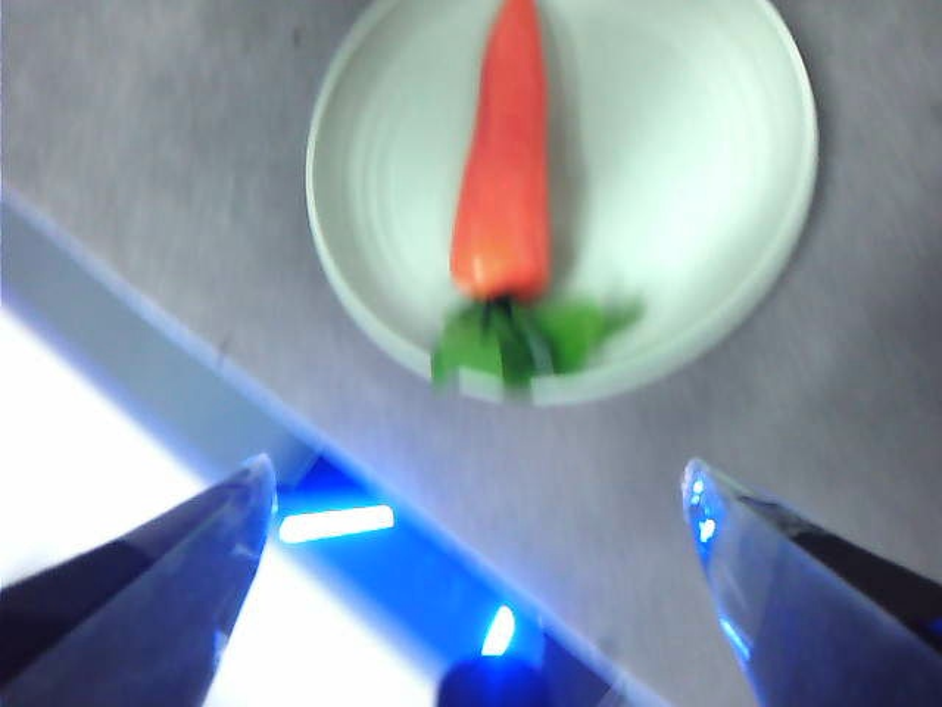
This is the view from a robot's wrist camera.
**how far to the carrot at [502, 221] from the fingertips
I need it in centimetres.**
13.8 centimetres.

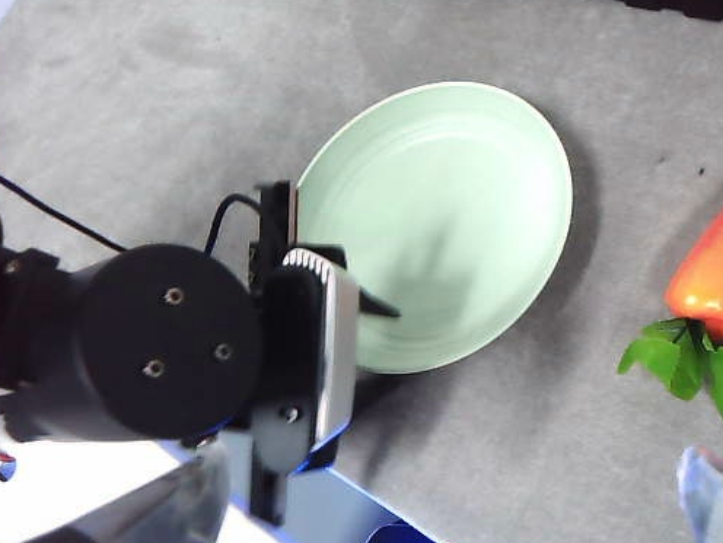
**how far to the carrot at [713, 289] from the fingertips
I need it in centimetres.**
22.7 centimetres.

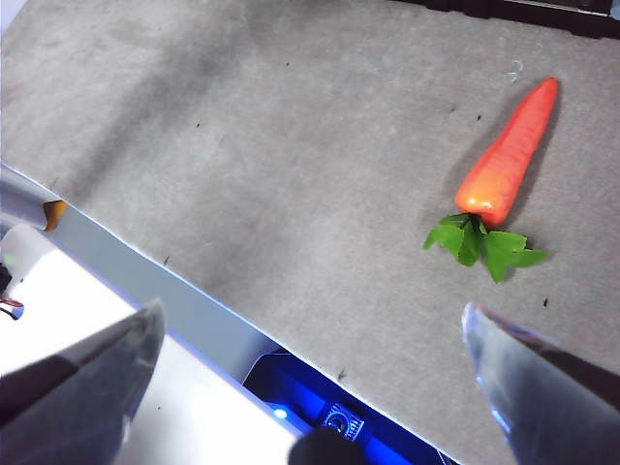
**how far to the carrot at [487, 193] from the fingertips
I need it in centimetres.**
23.3 centimetres.

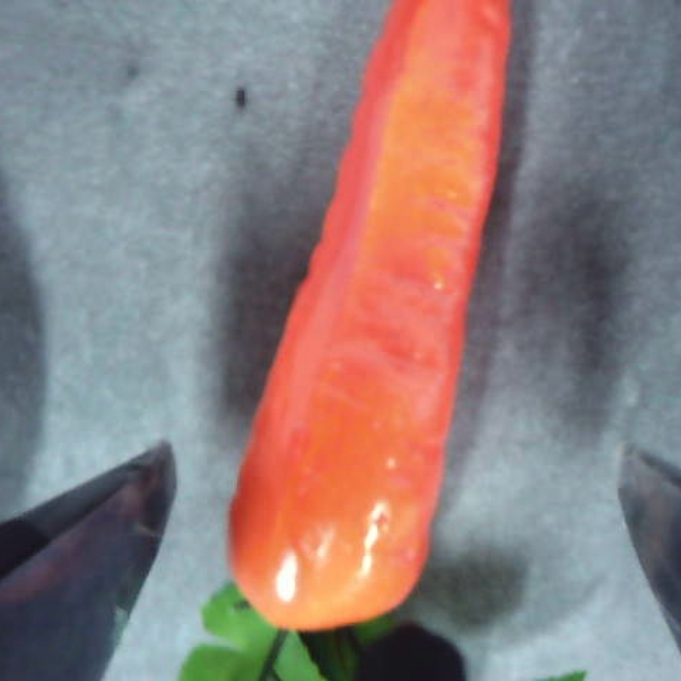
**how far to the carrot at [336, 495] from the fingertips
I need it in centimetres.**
2.5 centimetres.

